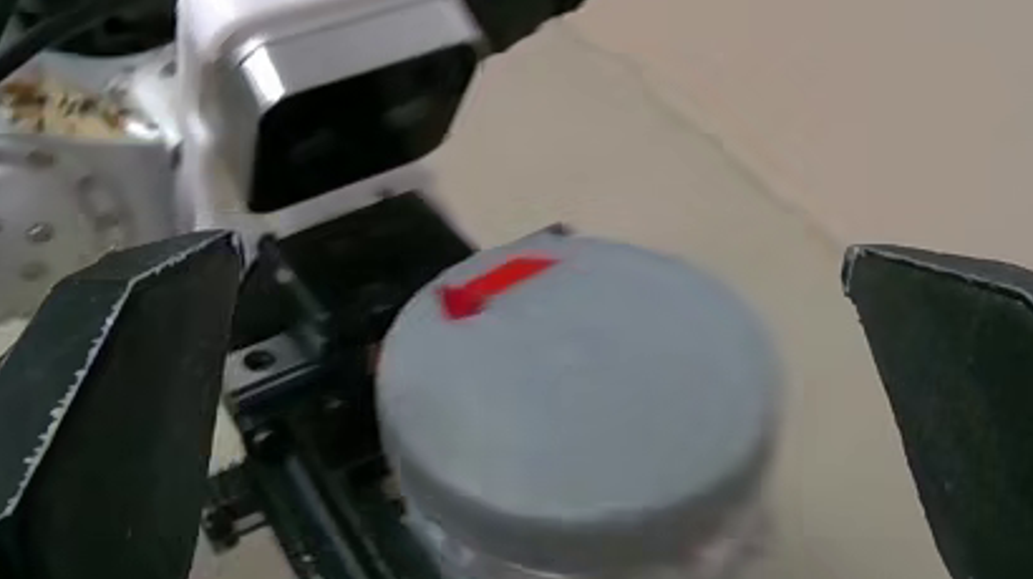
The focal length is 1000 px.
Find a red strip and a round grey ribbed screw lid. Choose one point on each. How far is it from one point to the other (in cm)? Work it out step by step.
Red strip: pixel (467, 300), depth ≈ 13.8 cm
Round grey ribbed screw lid: pixel (578, 406), depth ≈ 11.8 cm
Gap across the image ≈ 1.7 cm
Depth gap = 13.8 - 11.8 = 2.0 cm
Straight-line distance = √(gap across the image² + depth gap²) = √(1.7² + 2.0²) = 2.6 cm
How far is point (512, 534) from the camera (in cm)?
11.2
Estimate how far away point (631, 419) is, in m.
0.116
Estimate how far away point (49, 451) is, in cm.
6.1
